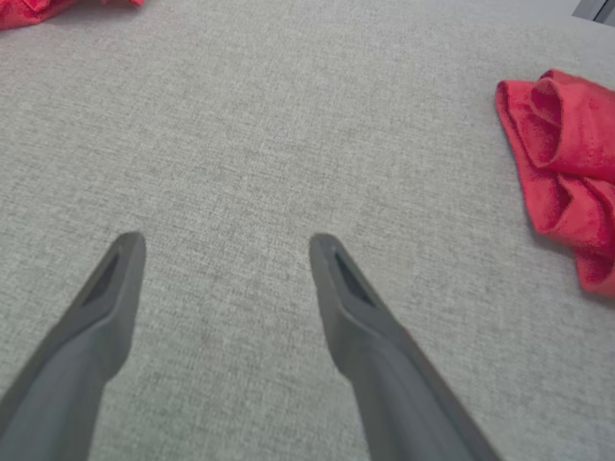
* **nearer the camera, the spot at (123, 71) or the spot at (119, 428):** The spot at (119, 428)
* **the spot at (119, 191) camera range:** 0.153 meters
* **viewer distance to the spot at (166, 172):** 0.162 meters
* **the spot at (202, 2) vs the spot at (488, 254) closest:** The spot at (488, 254)
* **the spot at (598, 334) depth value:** 0.154 meters
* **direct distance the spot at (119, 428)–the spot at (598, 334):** 0.151 meters
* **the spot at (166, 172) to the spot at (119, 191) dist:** 0.019 meters
